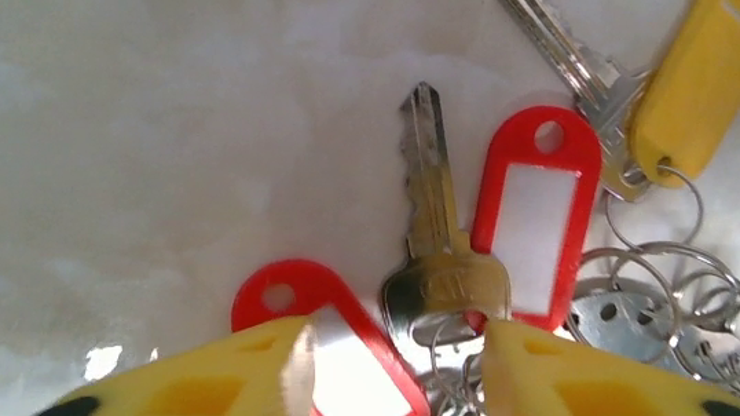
[request] Please state how far the red tag @ column 543, row 163 has to travel left/right, up/down and forward/back, in directions relative to the camera, to get to the yellow tag @ column 729, row 33. Measure in cm. Round it.
[reply] right 4; up 3; forward 0
[request] Would a straight-line move of 3 cm from the gripper's fingertips be enough to reach the silver key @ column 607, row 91? (Y/N)
[reply] N
